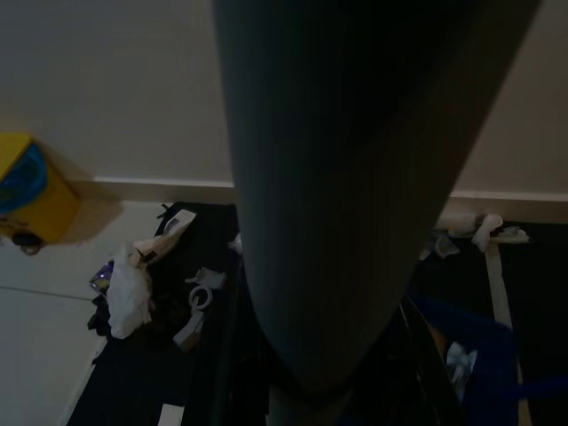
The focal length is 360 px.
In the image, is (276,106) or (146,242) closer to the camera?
(276,106)

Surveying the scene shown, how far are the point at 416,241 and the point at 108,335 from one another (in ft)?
2.71

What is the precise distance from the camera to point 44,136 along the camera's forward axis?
835mm

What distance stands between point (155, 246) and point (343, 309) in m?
0.80

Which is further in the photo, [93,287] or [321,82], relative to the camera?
[93,287]

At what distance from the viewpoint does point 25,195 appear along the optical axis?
32.33 inches

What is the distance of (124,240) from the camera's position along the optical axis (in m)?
0.89

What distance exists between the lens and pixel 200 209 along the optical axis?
0.90 metres

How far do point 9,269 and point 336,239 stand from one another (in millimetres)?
1096

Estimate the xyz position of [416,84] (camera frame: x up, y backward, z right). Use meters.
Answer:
(0.015, -0.042, 0.015)

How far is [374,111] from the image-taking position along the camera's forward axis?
0.04 metres

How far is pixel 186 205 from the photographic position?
915 millimetres

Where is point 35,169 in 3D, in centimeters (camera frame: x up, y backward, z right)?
(10.4, -83.0, -58.6)

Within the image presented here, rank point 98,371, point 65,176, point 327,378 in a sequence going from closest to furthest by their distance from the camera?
point 327,378 → point 98,371 → point 65,176

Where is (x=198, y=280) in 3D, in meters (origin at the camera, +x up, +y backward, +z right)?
(-0.143, -0.775, -0.192)

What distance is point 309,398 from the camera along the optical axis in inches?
2.85

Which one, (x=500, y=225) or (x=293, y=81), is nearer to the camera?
(x=293, y=81)

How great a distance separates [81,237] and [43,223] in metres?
0.09

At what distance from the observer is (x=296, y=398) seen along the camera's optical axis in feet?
0.24

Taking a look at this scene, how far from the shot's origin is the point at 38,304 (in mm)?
818

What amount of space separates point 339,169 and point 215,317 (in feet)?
0.13

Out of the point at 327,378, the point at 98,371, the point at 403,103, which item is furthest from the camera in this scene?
the point at 98,371

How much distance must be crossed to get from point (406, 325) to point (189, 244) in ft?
2.67
